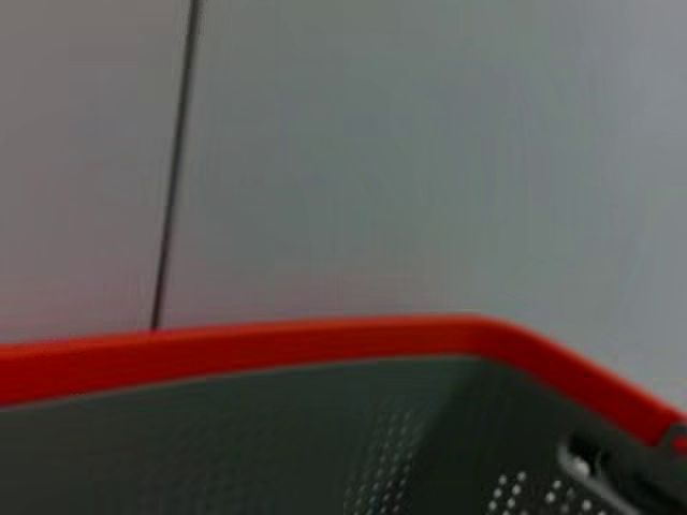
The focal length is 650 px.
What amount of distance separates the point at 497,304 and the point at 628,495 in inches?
5.97

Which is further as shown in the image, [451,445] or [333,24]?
[451,445]

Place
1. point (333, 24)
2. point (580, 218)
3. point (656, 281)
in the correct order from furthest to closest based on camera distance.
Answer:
point (656, 281)
point (580, 218)
point (333, 24)

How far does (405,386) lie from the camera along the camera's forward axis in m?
0.39

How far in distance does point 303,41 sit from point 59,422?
0.20 m

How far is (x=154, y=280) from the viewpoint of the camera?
30.7 cm

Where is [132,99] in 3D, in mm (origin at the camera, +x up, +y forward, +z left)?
(66, 266, 83)

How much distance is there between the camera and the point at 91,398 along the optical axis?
0.28 meters

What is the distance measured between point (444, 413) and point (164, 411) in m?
0.18

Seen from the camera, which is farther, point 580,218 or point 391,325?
point 580,218

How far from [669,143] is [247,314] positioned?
1.200ft

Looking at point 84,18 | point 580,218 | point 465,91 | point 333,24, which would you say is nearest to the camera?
point 84,18

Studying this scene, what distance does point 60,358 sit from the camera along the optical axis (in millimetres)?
267

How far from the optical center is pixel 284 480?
368mm

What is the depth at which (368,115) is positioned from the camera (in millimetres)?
336

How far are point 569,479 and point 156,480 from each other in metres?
0.23

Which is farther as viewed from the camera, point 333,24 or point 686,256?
point 686,256

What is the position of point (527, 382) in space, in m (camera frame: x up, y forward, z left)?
(-0.073, 0.395, -0.115)

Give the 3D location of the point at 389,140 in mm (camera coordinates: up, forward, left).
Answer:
(66, 351, -28)

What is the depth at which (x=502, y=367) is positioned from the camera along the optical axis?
0.40 m

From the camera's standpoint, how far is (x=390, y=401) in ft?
1.27

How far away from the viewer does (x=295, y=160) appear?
32.2cm

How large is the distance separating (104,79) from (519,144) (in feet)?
0.84
